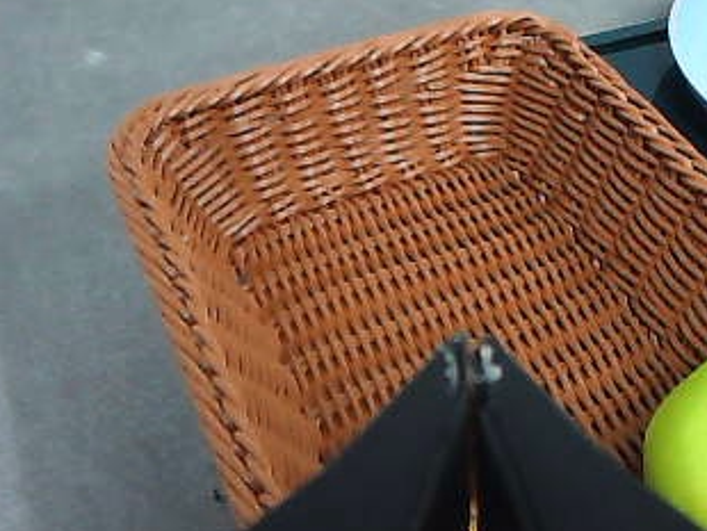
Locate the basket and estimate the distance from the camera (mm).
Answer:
(388,208), 426 mm

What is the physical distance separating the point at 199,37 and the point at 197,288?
0.237 m

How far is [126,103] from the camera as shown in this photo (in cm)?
50.0

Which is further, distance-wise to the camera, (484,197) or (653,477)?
(484,197)

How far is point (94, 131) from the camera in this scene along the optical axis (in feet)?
1.601

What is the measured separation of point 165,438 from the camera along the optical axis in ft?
1.223

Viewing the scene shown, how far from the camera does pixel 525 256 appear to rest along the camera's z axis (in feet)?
1.321

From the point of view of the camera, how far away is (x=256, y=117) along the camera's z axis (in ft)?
1.341

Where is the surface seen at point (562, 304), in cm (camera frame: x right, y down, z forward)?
(7.8, 1.5, 38.6)

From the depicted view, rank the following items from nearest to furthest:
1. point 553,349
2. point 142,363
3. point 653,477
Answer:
point 653,477 < point 553,349 < point 142,363

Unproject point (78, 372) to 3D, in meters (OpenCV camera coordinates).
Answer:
(-0.098, 0.038, 0.394)

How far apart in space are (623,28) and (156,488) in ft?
1.042

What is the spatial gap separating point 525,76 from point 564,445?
34.6cm

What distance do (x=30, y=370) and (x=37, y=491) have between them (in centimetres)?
5.1

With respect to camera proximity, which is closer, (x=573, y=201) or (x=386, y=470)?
(x=386, y=470)

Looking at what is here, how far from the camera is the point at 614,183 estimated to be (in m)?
0.389

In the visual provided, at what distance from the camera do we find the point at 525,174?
435 mm

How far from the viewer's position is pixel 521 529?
91mm
